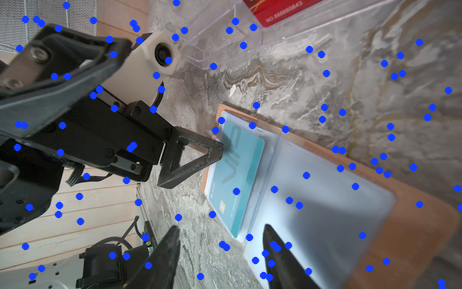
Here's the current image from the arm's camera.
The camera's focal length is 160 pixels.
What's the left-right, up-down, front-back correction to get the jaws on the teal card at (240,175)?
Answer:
Head 19mm right, 1mm up and 50mm forward.
